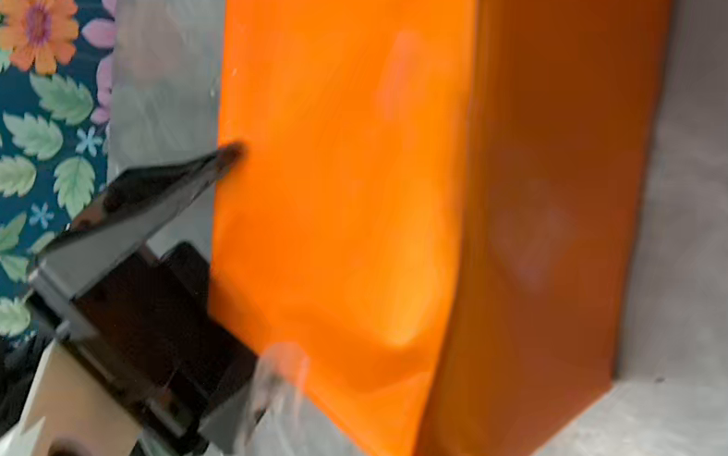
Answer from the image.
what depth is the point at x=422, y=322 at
14.1 centimetres
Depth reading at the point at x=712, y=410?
17.0 centimetres
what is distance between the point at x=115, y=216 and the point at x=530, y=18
16.4 centimetres
